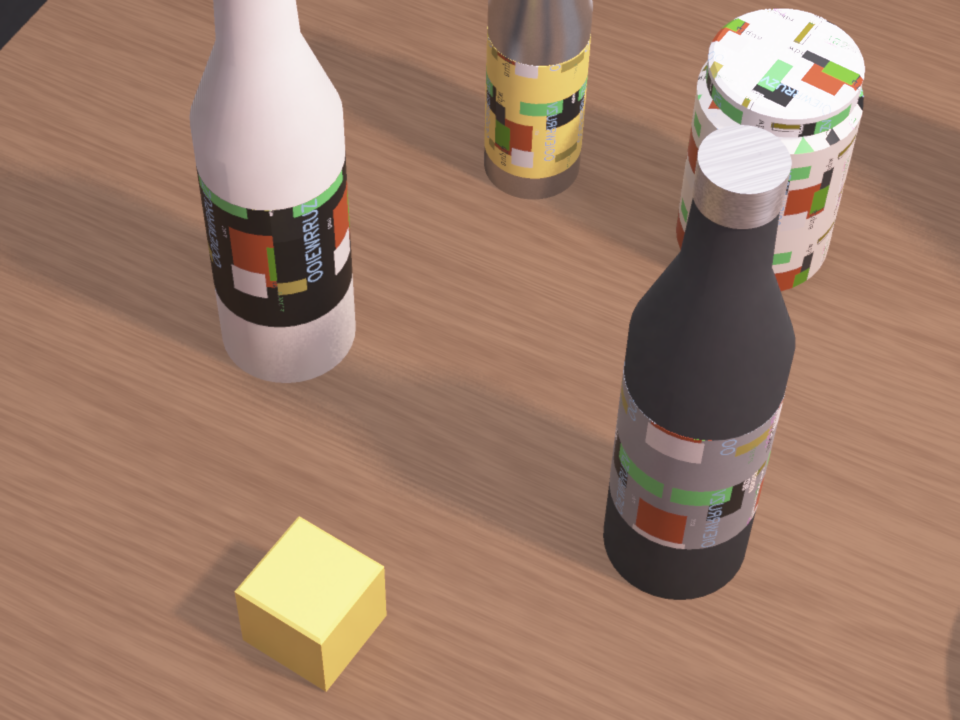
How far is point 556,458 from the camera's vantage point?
32.32 inches

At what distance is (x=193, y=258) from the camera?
0.885 m

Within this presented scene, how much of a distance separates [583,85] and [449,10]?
146 mm

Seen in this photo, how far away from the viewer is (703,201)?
0.617m

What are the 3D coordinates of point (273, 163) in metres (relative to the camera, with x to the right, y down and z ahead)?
(-0.079, -0.075, 0.731)

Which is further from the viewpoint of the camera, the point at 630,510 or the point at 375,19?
the point at 375,19

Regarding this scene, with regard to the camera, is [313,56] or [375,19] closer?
[313,56]

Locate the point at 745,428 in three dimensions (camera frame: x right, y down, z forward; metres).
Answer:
(0.095, 0.025, 0.687)

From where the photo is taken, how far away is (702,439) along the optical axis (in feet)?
2.257

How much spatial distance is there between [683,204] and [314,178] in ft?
0.647

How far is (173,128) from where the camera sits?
3.064 feet

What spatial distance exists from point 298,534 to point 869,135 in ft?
1.214

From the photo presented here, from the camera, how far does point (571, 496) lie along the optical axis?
0.809 metres

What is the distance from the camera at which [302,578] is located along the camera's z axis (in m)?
0.736

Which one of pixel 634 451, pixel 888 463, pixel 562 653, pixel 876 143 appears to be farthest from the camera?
pixel 876 143

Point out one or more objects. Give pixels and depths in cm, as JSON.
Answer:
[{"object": "cube", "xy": [311, 603], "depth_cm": 73.0}]

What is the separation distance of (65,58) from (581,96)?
27.2 centimetres

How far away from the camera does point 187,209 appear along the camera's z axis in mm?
903
